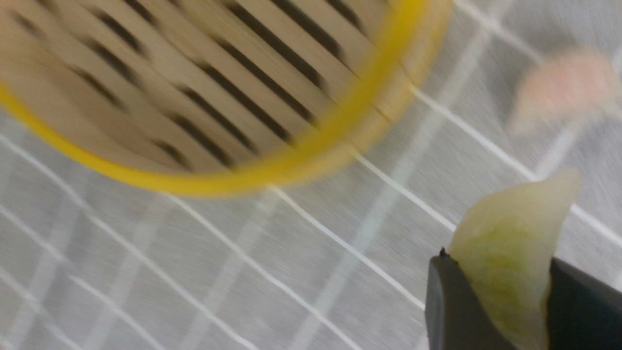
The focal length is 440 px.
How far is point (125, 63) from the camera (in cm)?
19.0
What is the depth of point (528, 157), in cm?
18.2
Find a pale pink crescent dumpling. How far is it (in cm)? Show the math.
Position in the image: (569, 86)
Edge pixels: (548, 57), (568, 117)
Apparent size = √((568 - 548)² + (117 - 57)²) = 63 px
True size ≈ 2.5 cm
Depth = focal length · true size / apparent size = 440 · 2.5 / 63 = 17.5 cm
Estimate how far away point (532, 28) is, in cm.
17.1
